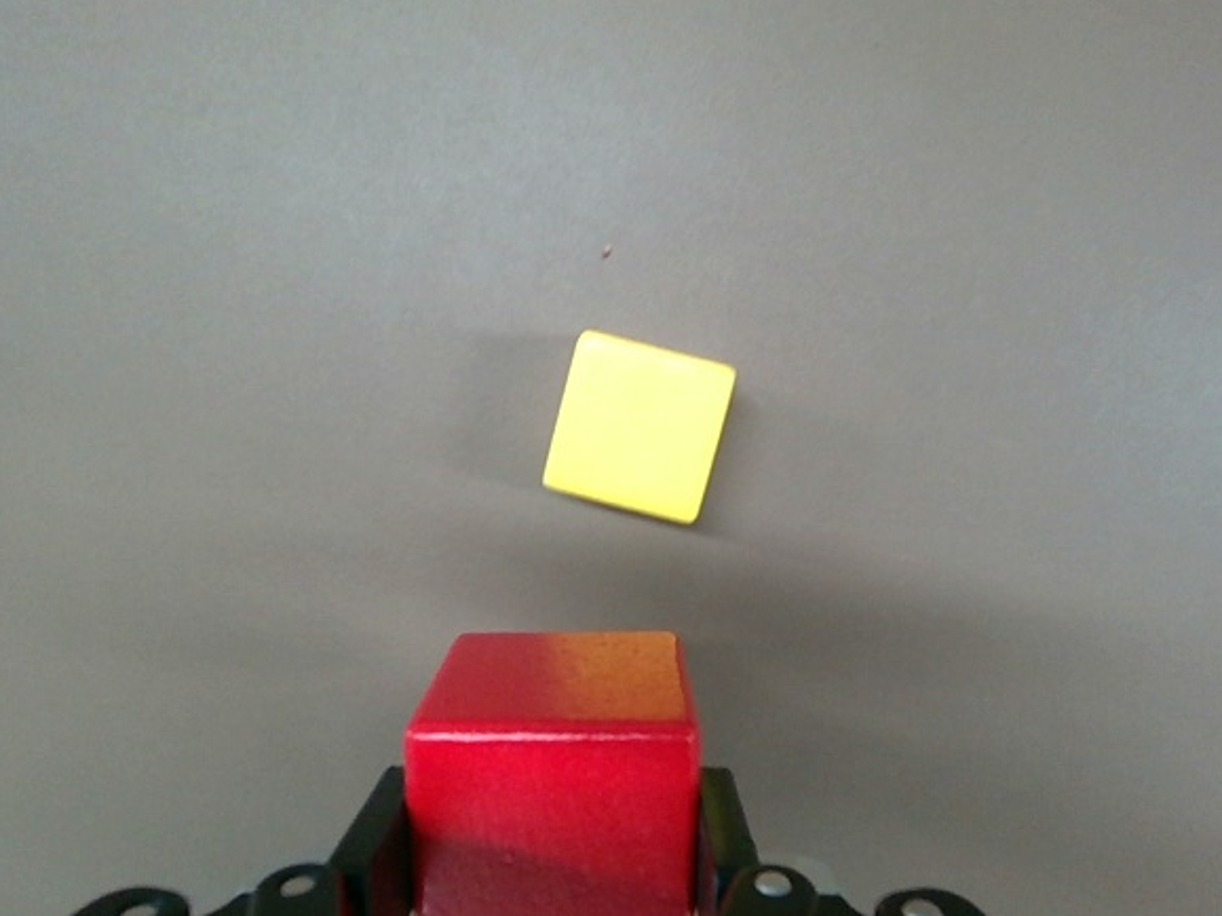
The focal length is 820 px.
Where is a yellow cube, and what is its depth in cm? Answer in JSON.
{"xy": [646, 408], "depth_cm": 25.4}
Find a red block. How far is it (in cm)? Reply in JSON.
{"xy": [551, 746], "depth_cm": 13.4}
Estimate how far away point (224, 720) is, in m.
0.320
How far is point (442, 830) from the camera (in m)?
0.136
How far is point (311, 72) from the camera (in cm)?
28.2
